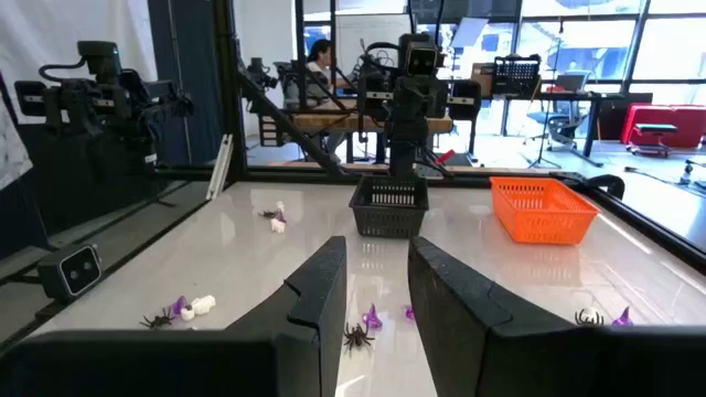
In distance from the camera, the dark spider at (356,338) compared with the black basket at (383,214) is closer.
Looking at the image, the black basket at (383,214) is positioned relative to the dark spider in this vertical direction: up.
